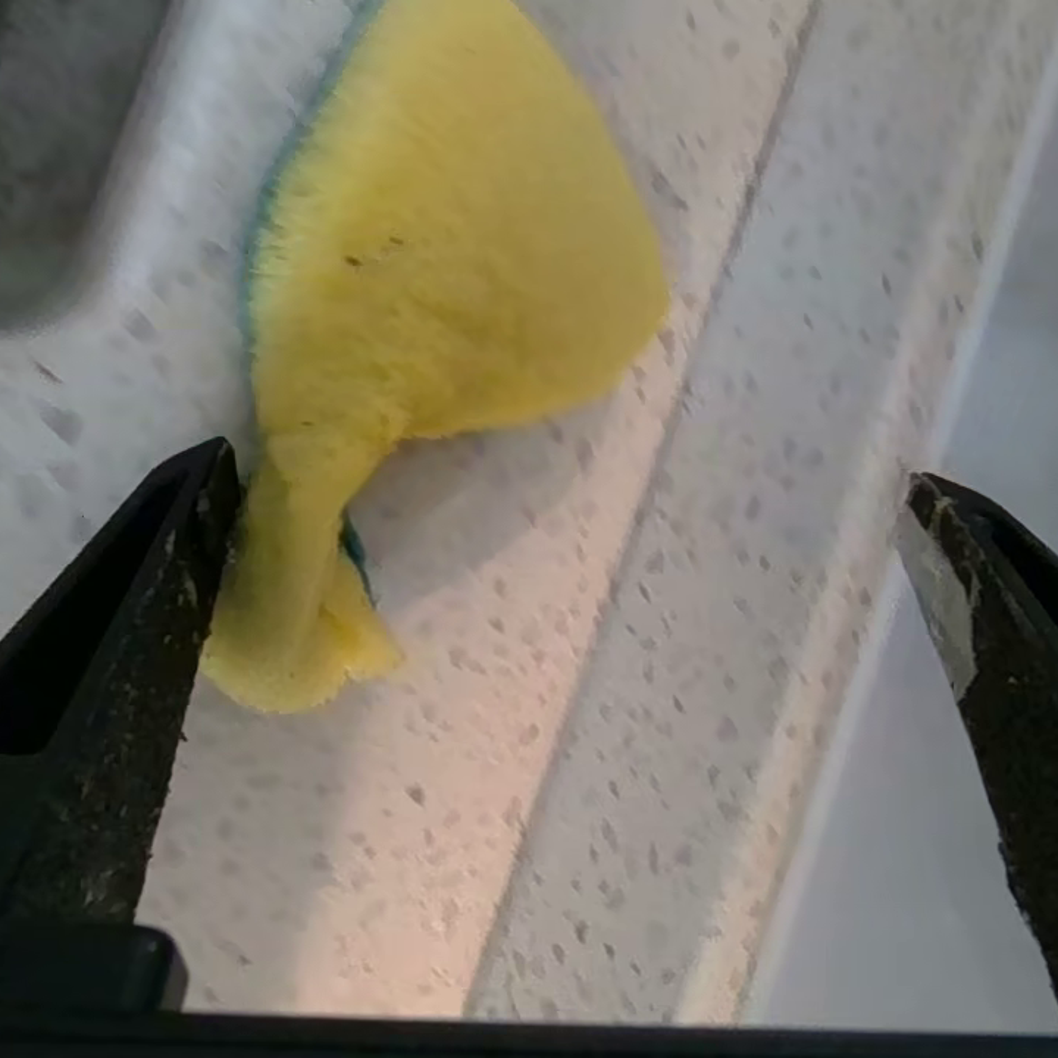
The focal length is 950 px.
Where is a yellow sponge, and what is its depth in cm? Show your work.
Location: (454, 296)
Edges: (221, 687), (567, 71)
Apparent span = sqrt((567 - 221)^2 + (687 - 71)^2) = 707 px
Actual span: about 9.9 cm
Distance from the camera = focal length * actual span / apparent span = 950 * 9.9 / 707 = 13.3 cm
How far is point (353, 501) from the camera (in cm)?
14.3
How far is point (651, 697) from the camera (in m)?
0.163
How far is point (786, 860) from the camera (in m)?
0.150
